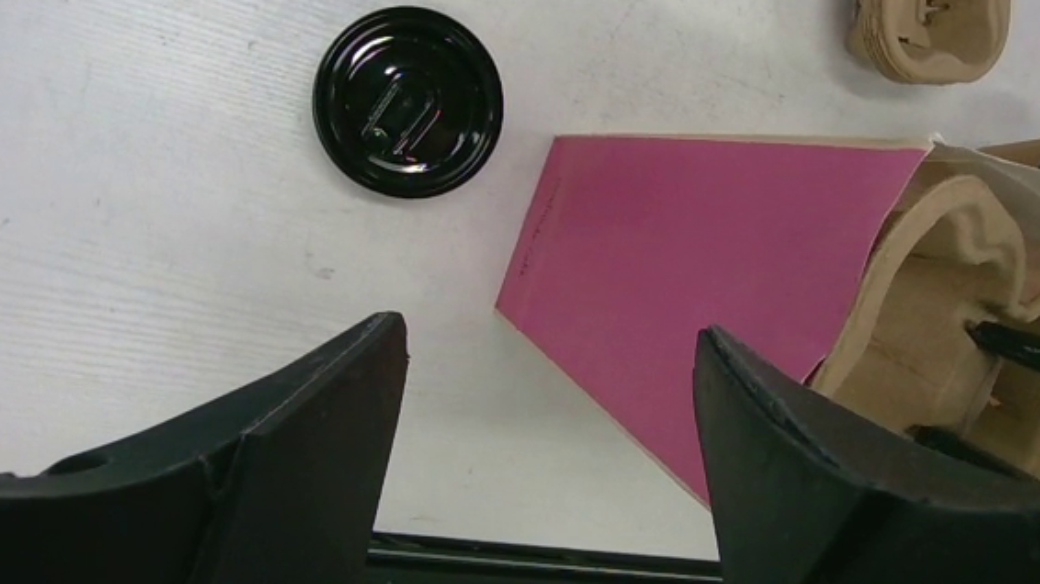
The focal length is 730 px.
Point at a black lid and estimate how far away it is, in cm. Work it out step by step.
Location: (405, 87)
Edges: (408, 8), (408, 197)
Apparent span = 197 - 8 = 189 px
True span ~ 9.0 cm
Depth = focal length * true span / apparent span = 730 * 9.0 / 189 = 34.8 cm
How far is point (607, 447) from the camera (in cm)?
45.7
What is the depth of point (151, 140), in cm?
34.6
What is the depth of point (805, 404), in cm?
9.6
